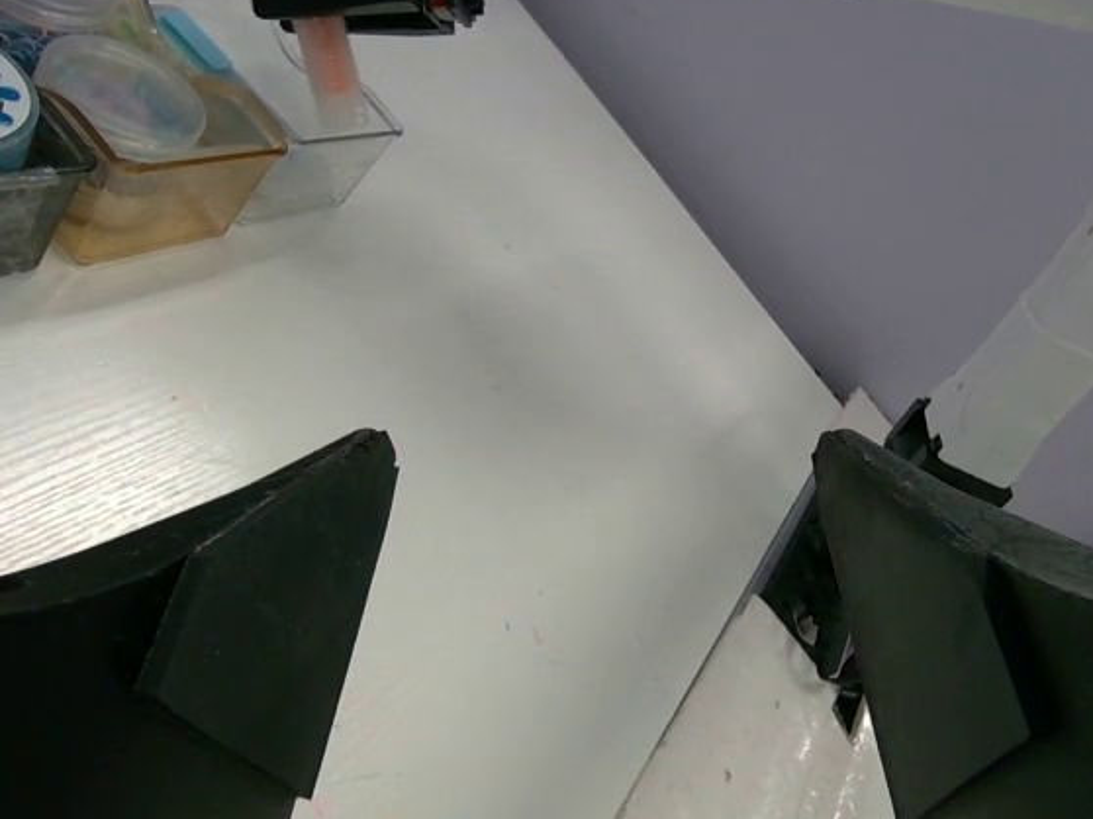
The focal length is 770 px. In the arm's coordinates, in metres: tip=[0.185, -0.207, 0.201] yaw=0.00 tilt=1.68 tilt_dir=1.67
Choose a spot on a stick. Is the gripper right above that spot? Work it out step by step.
Stick: at (330, 65)
Going straight down, the gripper lands at: (222, 750)
Offset right in the image: about -0.088 m (as if seen from straight overhead; perspective puts the point's pixel right of the landing spot)
Offset up in the image: about 0.268 m
Image right, in the arm's axes = (cos(yaw), sin(yaw)) = (cos(0.00), sin(0.00)) = (1.000, 0.000)
Image up, in the arm's axes = (-sin(yaw), cos(yaw)) = (0.000, 1.000)
Move = offset right * image right + offset up * image up = -0.088 * (1.000, 0.000) + 0.268 * (0.000, 1.000) = (-0.088, 0.268) m
New position = tip + move = (0.185, -0.207) + (-0.088, 0.268) = (0.097, 0.061) m
Length of the move = sqrt((-0.088)^2 + 0.268^2) = 0.282 m
Lined up (within 0.02 m)? 0.282 >= 0.02, so no
